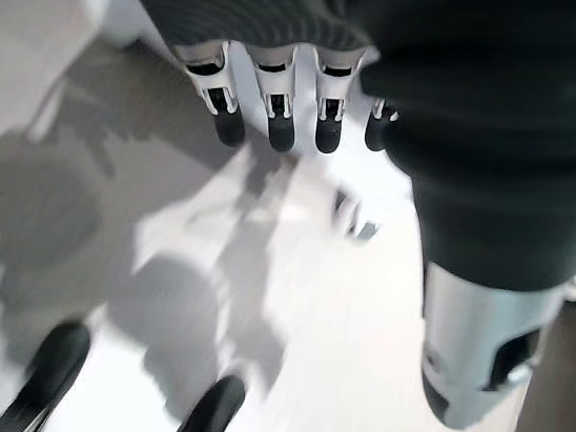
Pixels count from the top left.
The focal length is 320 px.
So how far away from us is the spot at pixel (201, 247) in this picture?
~61.8 centimetres
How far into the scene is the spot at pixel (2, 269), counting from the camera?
~51.7 centimetres
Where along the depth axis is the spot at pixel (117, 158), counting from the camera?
~58.4 centimetres
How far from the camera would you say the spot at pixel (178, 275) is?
~60.0 centimetres
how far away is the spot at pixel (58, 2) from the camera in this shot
~57.6 centimetres
